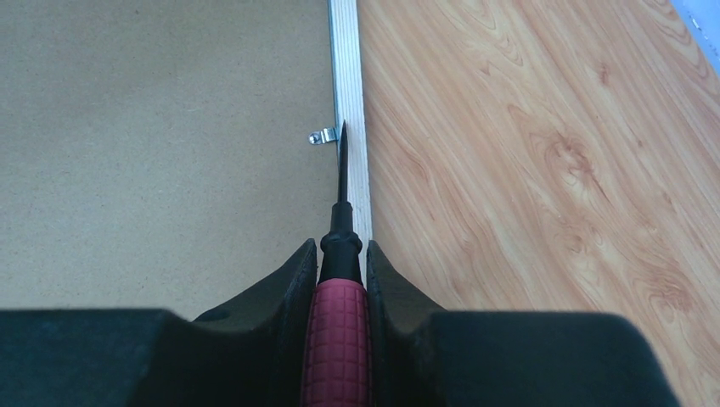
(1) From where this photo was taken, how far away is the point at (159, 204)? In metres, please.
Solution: 0.195 m.
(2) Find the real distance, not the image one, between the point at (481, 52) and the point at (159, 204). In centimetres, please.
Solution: 22.5 cm.
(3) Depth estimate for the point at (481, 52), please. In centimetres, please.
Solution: 24.9 cm.
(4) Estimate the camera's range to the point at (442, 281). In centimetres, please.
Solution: 22.7 cm.
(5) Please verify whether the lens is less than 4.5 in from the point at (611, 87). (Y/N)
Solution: N.
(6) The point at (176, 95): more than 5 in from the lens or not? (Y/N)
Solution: Y.
